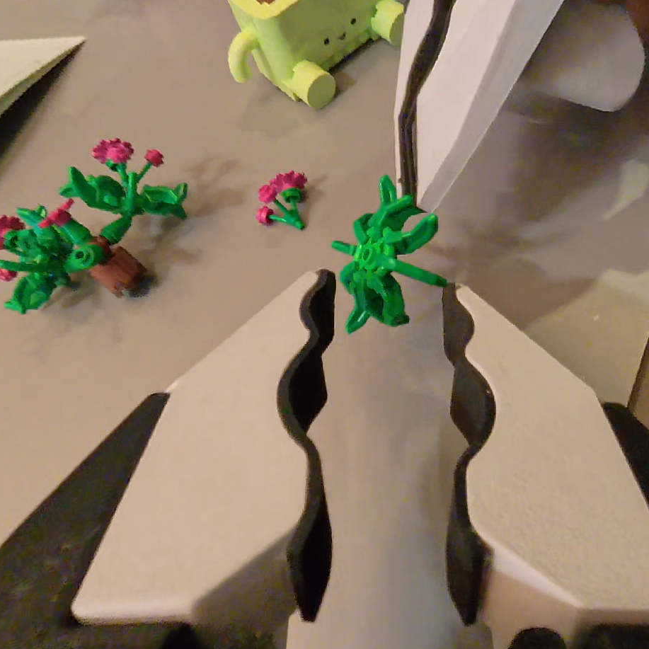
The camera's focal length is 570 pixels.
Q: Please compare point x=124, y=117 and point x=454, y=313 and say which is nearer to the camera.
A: Point x=454, y=313.
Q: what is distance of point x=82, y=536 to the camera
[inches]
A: Point x=82, y=536 sits about 3.0 in away.
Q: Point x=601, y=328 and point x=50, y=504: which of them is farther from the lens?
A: Point x=601, y=328 is farther.
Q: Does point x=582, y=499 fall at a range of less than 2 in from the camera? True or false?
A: False
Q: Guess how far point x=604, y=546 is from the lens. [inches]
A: Its depth is about 2.6 in.
